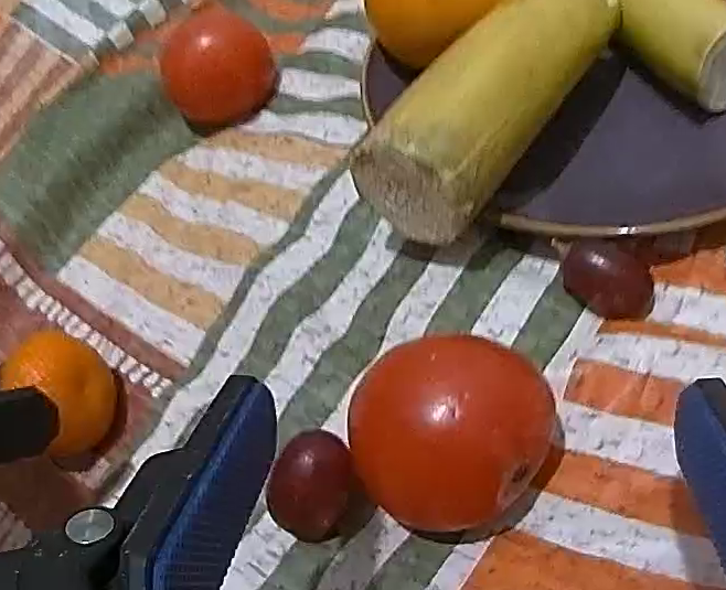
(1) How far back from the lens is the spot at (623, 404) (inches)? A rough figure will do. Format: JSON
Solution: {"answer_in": 6}
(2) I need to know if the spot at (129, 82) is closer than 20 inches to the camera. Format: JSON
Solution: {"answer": true}
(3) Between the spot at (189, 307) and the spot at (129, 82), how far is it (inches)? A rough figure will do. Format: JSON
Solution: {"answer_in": 5}
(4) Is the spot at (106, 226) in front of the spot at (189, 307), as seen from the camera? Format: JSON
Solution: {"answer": false}
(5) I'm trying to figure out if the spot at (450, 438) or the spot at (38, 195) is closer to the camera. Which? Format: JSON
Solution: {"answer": "spot at (450, 438)"}
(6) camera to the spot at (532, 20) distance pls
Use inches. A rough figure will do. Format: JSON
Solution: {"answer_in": 8}
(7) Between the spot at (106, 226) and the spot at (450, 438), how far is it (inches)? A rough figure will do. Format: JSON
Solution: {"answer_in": 7}
